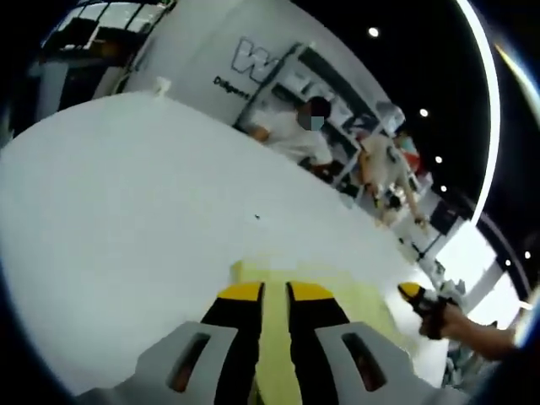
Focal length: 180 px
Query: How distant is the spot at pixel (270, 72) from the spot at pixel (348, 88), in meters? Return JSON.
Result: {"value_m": 1.07}
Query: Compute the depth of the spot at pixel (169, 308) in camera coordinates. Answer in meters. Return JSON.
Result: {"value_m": 0.11}
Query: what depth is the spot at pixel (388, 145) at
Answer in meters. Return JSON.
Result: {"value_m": 1.34}
